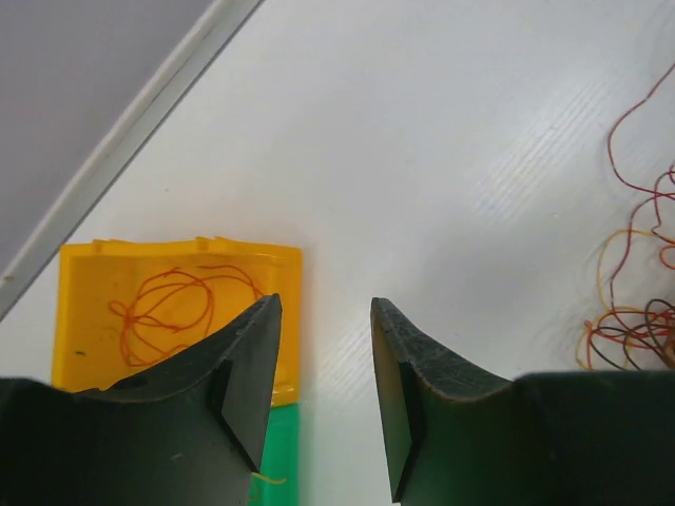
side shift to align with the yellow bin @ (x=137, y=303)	Left 18 cm
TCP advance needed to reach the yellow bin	13 cm
